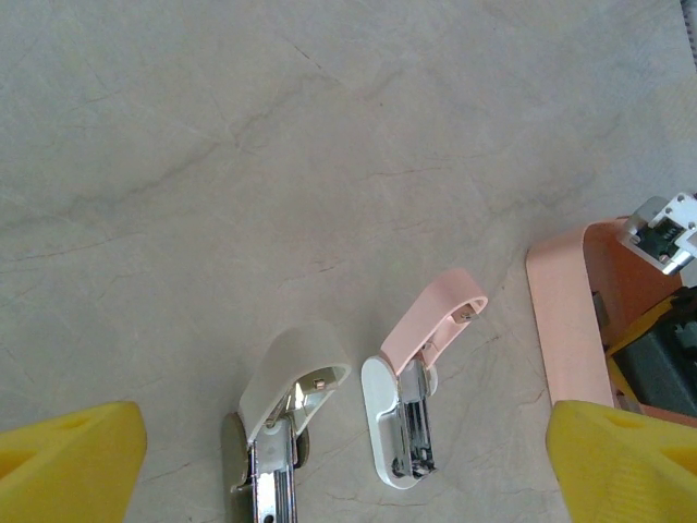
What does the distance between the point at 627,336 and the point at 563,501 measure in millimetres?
120

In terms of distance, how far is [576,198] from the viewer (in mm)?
345

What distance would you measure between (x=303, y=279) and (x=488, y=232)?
14.0 cm

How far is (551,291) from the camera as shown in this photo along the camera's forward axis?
0.273 metres

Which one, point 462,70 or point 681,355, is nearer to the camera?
point 681,355

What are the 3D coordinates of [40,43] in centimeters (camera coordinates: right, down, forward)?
(-11.4, -8.3, 16.0)

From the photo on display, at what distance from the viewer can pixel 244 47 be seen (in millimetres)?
207

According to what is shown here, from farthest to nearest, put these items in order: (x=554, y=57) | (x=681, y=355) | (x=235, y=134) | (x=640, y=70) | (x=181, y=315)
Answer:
(x=640, y=70) → (x=554, y=57) → (x=681, y=355) → (x=235, y=134) → (x=181, y=315)

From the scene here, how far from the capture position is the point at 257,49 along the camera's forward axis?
0.210 metres

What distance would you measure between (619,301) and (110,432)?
1.249 ft

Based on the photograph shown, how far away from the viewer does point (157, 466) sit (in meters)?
0.158

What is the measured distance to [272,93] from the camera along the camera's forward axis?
21.1cm

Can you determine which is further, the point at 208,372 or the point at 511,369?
the point at 511,369

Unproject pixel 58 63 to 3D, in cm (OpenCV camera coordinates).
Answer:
(-10.9, -7.7, 16.3)

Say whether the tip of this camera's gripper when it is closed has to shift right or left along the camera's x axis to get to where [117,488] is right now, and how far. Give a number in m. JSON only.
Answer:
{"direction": "left", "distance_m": 0.045}

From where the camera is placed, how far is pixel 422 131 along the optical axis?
0.262 metres

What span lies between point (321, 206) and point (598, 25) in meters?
0.396

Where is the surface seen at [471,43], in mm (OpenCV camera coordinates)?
(92, -158, 304)

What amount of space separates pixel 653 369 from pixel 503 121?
0.190 meters

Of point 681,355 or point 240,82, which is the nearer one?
point 240,82

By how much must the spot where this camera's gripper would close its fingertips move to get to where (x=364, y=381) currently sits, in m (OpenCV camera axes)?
(0.010, 0.022, 0.113)

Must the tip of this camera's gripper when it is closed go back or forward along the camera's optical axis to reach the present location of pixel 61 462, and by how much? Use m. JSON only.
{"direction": "back", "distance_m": 0.025}

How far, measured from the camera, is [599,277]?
1.106 feet

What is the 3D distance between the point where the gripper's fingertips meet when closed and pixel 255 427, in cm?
6.5

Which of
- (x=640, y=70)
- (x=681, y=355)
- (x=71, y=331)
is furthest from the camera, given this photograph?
(x=640, y=70)

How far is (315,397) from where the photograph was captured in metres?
0.149

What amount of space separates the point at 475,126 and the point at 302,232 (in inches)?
6.26
